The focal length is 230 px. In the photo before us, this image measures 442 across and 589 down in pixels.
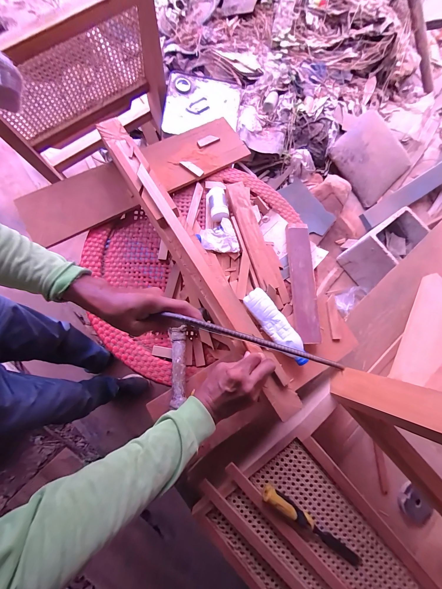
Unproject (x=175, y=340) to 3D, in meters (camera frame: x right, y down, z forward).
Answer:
(-0.101, 0.103, 0.526)

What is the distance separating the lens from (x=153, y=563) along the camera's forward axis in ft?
3.834

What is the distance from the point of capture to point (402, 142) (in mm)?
1514

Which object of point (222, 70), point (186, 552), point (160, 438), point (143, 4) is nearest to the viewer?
point (160, 438)

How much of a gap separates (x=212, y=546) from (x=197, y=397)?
1.411m

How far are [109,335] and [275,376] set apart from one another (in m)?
0.383

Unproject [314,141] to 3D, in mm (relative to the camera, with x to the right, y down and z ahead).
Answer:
(547, -893, 1369)

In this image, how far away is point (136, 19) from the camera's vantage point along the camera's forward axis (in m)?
0.559

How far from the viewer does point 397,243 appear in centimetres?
127.7

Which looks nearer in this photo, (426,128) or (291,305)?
(291,305)

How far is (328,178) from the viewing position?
144.3 centimetres

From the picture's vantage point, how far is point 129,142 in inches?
20.35

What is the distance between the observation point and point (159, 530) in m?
1.254

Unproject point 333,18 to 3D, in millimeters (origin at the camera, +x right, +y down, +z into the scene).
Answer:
(668, -1637, 1392)

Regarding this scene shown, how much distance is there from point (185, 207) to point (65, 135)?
1.545 feet

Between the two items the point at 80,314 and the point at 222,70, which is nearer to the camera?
the point at 80,314

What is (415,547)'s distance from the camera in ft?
1.778

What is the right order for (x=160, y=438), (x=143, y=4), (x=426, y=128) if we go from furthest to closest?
(x=426, y=128), (x=143, y=4), (x=160, y=438)

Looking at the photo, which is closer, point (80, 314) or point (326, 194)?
point (80, 314)

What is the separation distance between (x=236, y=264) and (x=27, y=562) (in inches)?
21.55

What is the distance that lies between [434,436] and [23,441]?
1670 mm

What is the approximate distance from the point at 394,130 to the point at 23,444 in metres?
2.865

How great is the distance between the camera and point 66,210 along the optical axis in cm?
57.7
